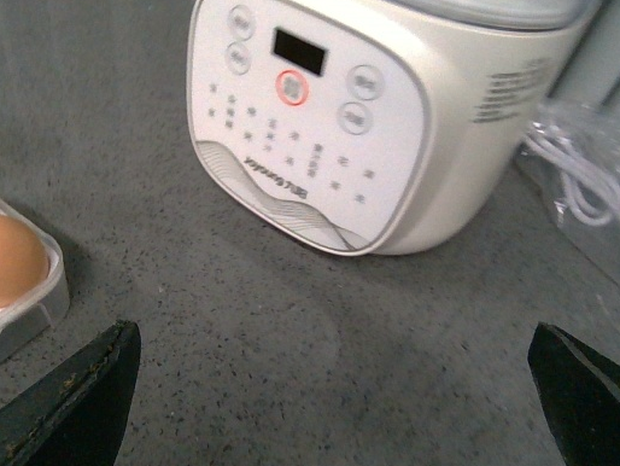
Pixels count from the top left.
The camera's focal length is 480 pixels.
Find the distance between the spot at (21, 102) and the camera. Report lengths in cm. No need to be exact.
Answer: 38cm.
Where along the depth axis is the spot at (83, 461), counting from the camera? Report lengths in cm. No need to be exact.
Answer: 8cm.
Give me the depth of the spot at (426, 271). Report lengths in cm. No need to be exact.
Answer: 33cm.
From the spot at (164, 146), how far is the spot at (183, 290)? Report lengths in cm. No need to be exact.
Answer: 14cm.
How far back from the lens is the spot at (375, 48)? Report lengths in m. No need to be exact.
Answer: 0.20m.
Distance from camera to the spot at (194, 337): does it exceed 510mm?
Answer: No.
